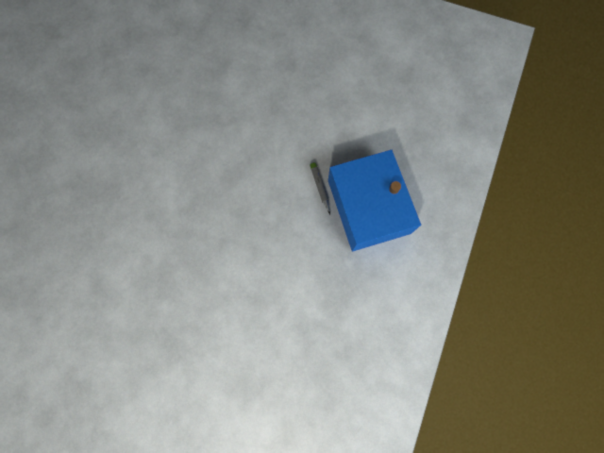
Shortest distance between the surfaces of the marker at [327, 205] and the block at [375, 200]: 10 mm
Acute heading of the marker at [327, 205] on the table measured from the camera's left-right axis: 73 deg
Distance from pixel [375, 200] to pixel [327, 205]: 88 mm
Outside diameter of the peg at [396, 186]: 15 mm
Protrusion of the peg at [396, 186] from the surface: 14 mm
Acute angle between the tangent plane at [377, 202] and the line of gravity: 90 deg
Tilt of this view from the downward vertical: 14 deg
